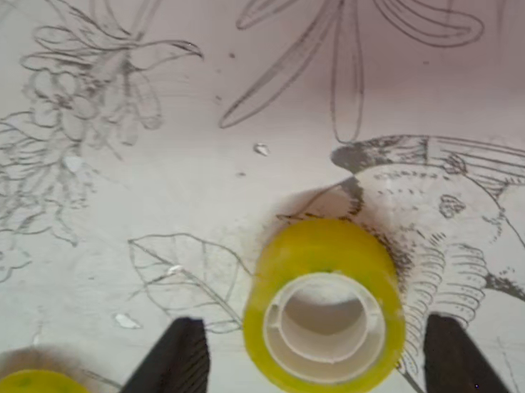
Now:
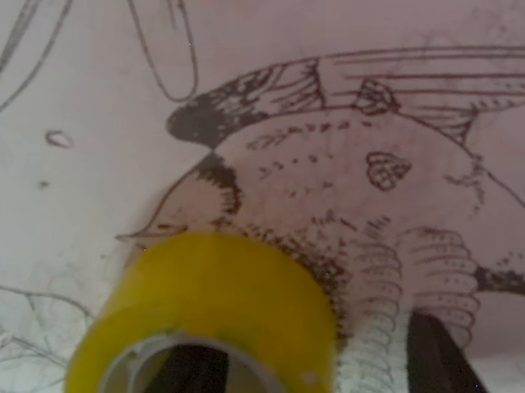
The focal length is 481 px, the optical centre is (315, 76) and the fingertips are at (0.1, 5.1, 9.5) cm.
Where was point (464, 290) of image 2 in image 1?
[477, 286]
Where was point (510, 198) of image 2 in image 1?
[515, 236]
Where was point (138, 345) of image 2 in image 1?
[303, 277]
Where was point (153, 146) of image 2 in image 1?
[318, 165]
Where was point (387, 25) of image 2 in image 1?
[471, 126]
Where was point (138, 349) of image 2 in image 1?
[301, 280]
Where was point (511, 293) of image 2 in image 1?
[503, 292]
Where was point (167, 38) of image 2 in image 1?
[347, 107]
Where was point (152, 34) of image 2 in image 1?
[339, 103]
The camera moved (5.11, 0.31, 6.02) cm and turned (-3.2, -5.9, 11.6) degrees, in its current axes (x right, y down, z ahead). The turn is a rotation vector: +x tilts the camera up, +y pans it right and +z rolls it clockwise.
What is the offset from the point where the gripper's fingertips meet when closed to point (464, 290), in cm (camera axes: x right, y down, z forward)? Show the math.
In image 1: (477, 286)
Lens distortion: small
Corrected for the turn = (477, 286) rotated by (3.2, 5.9, -11.6) degrees = (568, 221)
Parallax in x = 568 - 464 = 104 px
Pixels from centre = 568 - 315 = 253 px
Depth = (focal length * move right - pixels from centre * move ahead) / parallax = (481 * 5.11 - 253 * 6.02) / 104 = (2457.91 - 1523.06) / 104 = 934.85 / 104 = 9.0 cm
Right of the camera ≈ 2.8 cm
Down from the camera ≈ 3.8 cm
From the fingertips = (right, down, depth) - fingertips = (2.8, 3.8, 9.0) - (0.1, 5.1, 9.5) = (2.7, -1.3, -0.5) cm
Between the fingers? maybe
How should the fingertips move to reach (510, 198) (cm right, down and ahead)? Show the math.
In image 1: (515, 236)
Lens distortion: small
Corrected for the turn = (515, 236) rotated by (3.2, 5.9, -11.6) degrees = (599, 165)
Parallax in x = 599 - 510 = 89 px
Pixels from centre = 599 - 315 = 284 px
Depth = (focal length * move right - pixels from centre * move ahead) / parallax = (481 * 5.11 - 284 * 6.02) / 89 = (2457.91 - 1709.68) / 89 = 748.23 / 89 = 8.4 cm
Right of the camera = (x - centre x) * depth / focal length = (510 - 315) * 8.4 / 481 = 3.4 cm
Down from the camera = (y - centre y) * depth / focal length = (198 - 76) * 8.4 / 481 = 2.1 cm
From the fingertips = (right, down, depth) - fingertips = (3.4, 2.1, 8.4) - (0.1, 5.1, 9.5) = (3.3, -3.0, -1.1) cm
Between the fingers? no
